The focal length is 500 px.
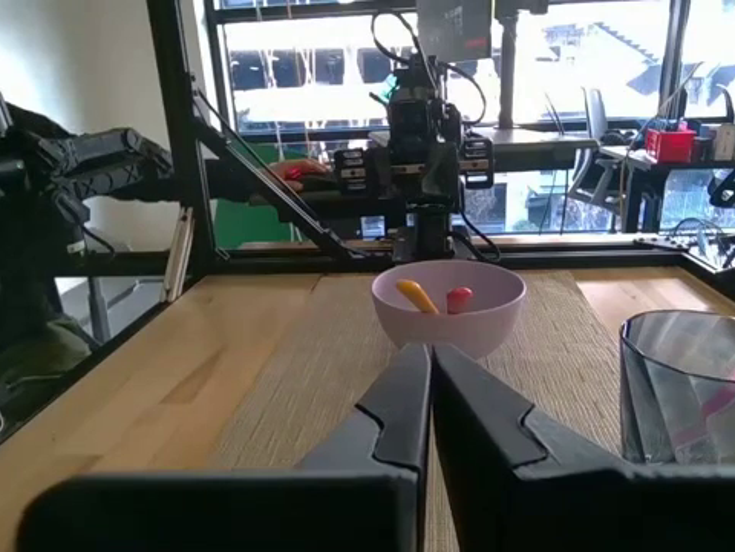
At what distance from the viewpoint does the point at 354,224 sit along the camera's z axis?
89.5 cm

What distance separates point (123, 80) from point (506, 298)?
3.072 meters

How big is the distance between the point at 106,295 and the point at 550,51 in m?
3.019

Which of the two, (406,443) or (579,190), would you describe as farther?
(579,190)

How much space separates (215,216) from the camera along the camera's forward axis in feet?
2.990

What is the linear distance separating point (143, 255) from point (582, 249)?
705mm

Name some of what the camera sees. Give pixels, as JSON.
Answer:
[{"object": "bowl", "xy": [447, 307]}]

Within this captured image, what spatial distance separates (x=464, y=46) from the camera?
3.677 feet

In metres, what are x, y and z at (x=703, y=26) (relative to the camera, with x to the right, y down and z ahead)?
(1.965, -1.455, 2.810)

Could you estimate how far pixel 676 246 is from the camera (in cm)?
75.6

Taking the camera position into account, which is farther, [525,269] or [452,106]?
[525,269]

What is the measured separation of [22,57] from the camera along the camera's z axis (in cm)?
249.4

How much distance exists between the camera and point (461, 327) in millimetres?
423

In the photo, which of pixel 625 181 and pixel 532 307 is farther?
pixel 625 181

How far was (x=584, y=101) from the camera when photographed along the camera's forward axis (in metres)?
3.011

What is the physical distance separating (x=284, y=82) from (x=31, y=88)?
133.2cm

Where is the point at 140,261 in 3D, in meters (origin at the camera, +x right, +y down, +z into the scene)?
(-0.362, -0.023, 0.803)

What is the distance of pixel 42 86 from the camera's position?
2604 millimetres
